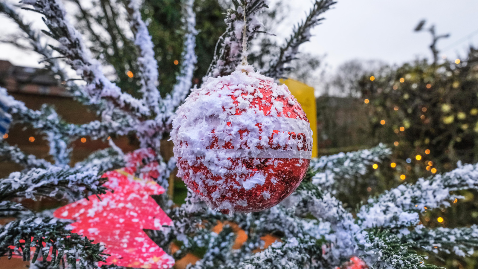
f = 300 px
Question: Can you tell how much farther the camera is from the snow-covered fir branch at (345, 166) than from the red christmas bauble at (241, 142)? Use meters.
Answer: 0.153 meters.

Question: Can you tell how much farther the camera is from the spot at (321, 209) than from the spot at (282, 177)? Use meters.
Answer: 0.061 meters.

Question: Can you tell how much farther the camera is from the spot at (354, 160) than from the spot at (148, 217)? Use meters.
Answer: 0.080 meters.

